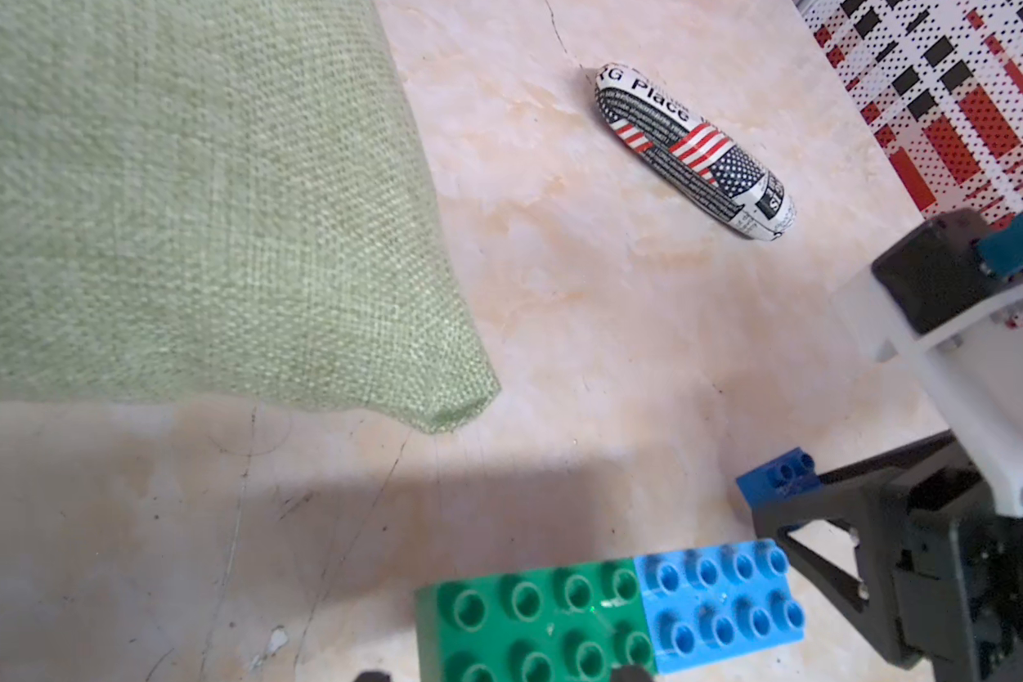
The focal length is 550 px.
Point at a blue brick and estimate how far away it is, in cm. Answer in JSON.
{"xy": [787, 477], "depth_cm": 27.4}
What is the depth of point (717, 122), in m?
0.433
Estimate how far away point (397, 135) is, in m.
0.145
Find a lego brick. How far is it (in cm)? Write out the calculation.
Location: (525, 640)
Opposite edges: (419, 659), (646, 623)
Apparent span = sqrt((646 - 419)^2 + (659 - 623)^2) = 230 px
Real span ≈ 6.5 cm
Depth = focal length * real span / apparent span = 550 * 6.5 / 230 = 15.5 cm
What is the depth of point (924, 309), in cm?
18.9
